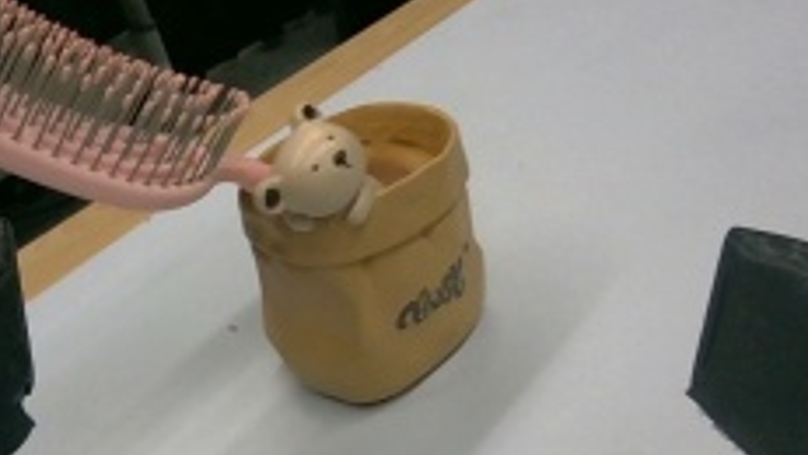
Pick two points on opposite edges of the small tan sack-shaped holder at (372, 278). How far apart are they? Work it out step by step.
Real size ≈ 7.4 cm
Opposite edges: (261, 277), (473, 233)
Apparent size = √((473 − 261)² + (277 − 233)²) = 217 px
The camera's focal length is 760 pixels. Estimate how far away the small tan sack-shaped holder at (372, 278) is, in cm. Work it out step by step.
Depth = focal length × real size ÷ apparent size = 760 × 7.4 ÷ 217 = 25.9 cm
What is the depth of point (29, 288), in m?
0.408
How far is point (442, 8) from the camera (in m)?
0.630
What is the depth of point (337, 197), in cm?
21.4
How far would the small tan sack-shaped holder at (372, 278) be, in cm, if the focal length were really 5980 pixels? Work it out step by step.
Depth = focal length × real size ÷ apparent size = 5980 × 7.4 ÷ 217 = 203.9 cm
